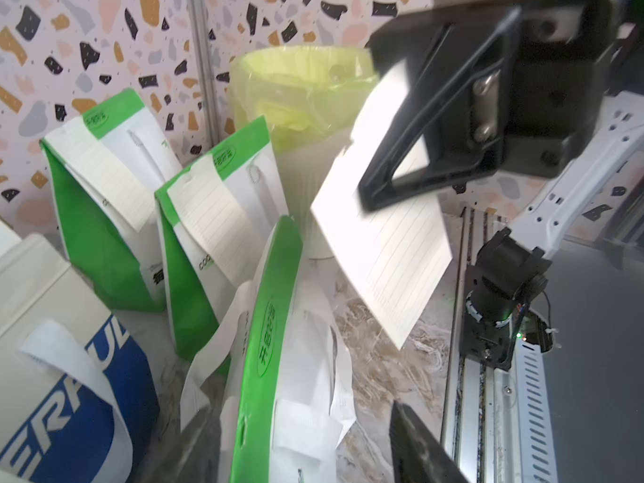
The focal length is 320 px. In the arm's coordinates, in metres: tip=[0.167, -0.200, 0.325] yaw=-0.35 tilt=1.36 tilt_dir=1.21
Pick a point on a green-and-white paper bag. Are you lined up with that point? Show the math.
Green-and-white paper bag: at (110, 155)
Going straight down, the gripper lands: below the picture
Offset right in the picture ≈ -0.256 m
Offset up in the picture ≈ 0.352 m
Picture right, in the arm's axes = (cos(yaw), sin(yaw)) = (cos(-0.35), sin(-0.35)) = (0.939, -0.343)
Picture up, in the arm's axes = (-sin(yaw), cos(yaw)) = (0.343, 0.939)
Move = offset right × picture right + offset up × picture up = -0.256 × (0.939, -0.343) + 0.352 × (0.343, 0.939) = (-0.120, 0.418) m
Target = tip + move = (0.167, -0.200) + (-0.120, 0.418) = (0.047, 0.218) m
Distance to move = √((-0.120)² + 0.418²) = 0.435 m
Lined up (within 0.02 m)? 0.435 ≥ 0.02, so no
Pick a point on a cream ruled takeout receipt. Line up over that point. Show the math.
Cream ruled takeout receipt: at (389, 245)
Going straight down, the gripper lands: below the picture
Offset right in the picture ≈ 0.039 m
Offset up in the picture ≈ 0.071 m
Picture right, in the arm's axes = (cos(yaw), sin(yaw)) = (cos(-0.35), sin(-0.35)) = (0.939, -0.343)
Picture up, in the arm's axes = (-sin(yaw), cos(yaw)) = (0.343, 0.939)
Move = offset right × picture right + offset up × picture up = 0.039 × (0.939, -0.343) + 0.071 × (0.343, 0.939) = (0.061, 0.053) m
Target = tip + move = (0.167, -0.200) + (0.061, 0.053) = (0.228, -0.147) m
Distance to move = √(0.061² + 0.053²) = 0.081 m
Lined up before moving (within 0.02 m)? 0.081 ≥ 0.02, so no
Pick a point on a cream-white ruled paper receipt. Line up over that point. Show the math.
Cream-white ruled paper receipt: at (210, 212)
Going straight down, the gripper lands: below the picture
Offset right in the picture ≈ -0.090 m
Offset up in the picture ≈ 0.218 m
Picture right, in the arm's axes = (cos(yaw), sin(yaw)) = (cos(-0.35), sin(-0.35)) = (0.939, -0.343)
Picture up, in the arm's axes = (-sin(yaw), cos(yaw)) = (0.343, 0.939)
Move = offset right × picture right + offset up × picture up = -0.090 × (0.939, -0.343) + 0.218 × (0.343, 0.939) = (-0.010, 0.236) m
Target = tip + move = (0.167, -0.200) + (-0.010, 0.236) = (0.157, 0.036) m
Distance to move = √((-0.010)² + 0.236²) = 0.236 m
Lined up before moving (within 0.02 m)? 0.236 ≥ 0.02, so no
